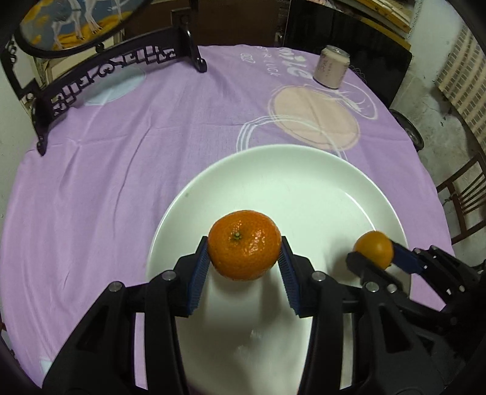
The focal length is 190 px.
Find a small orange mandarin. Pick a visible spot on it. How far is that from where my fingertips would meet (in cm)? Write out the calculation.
Where the fingertips would meet: at (242, 241), depth ≈ 13.1 cm
Small orange mandarin: at (243, 240), depth ≈ 9.8 cm
Forward = object depth - fingertip depth = 9.8 - 13.1 = -3.3 cm
Right of the fingertips ≈ 0.1 cm
Down from the fingertips ≈ -0.9 cm
Total distance = √(forward² + right² + down²) = √((-3.3)² + 0.1² + (-0.9)²) = 3.4 cm
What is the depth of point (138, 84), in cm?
28.4
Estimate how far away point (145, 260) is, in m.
0.147
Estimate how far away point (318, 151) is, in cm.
18.2
